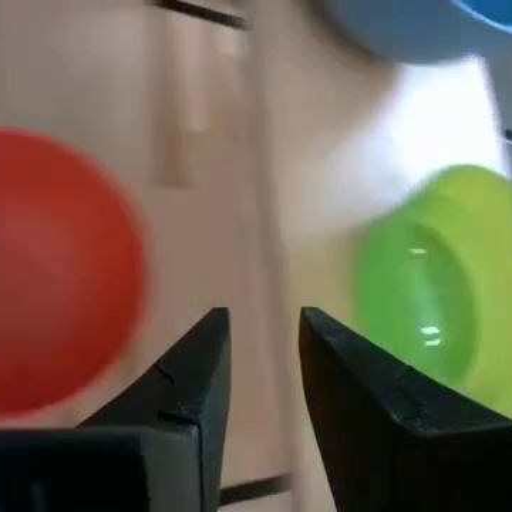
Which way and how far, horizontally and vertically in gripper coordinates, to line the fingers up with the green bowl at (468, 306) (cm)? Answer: right 12.1 / down 6.0
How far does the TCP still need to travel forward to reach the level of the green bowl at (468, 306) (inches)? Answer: 5.2
